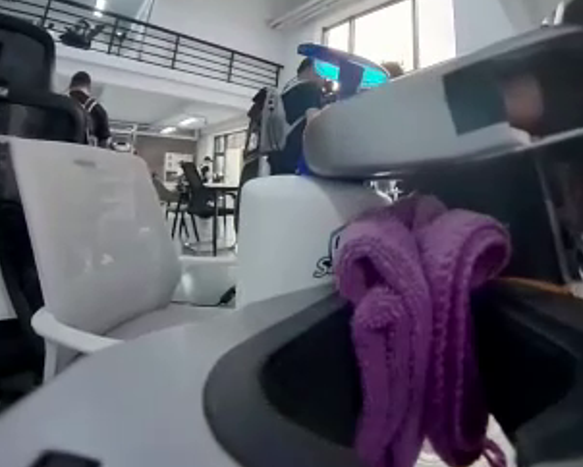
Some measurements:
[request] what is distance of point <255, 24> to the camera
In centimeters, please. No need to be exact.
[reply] 552
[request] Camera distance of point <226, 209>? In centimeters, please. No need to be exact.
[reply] 347
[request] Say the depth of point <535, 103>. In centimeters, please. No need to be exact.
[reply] 5
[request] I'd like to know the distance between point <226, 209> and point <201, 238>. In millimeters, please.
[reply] 507
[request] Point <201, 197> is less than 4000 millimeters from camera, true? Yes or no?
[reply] Yes.
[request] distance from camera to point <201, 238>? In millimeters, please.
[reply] 3680
